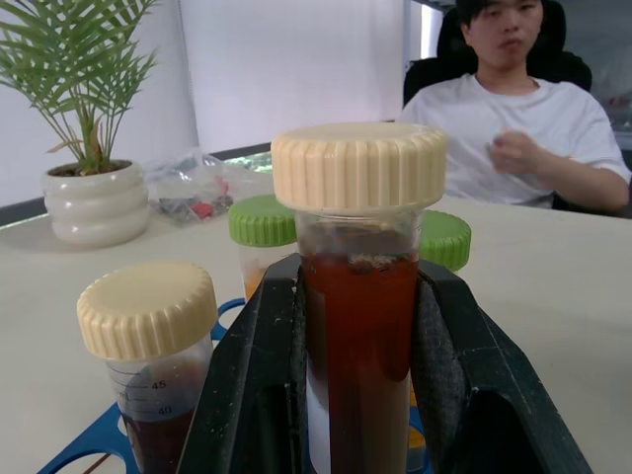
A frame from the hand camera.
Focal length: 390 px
the brown tube located at 360,327 depth value (metres): 0.074
the surface at 77,214 z distance from camera (metres): 0.407
nearer of the surface at 191,136 and the surface at 523,42: surface at 523,42
the surface at 498,167 depth estimate (metres): 0.797
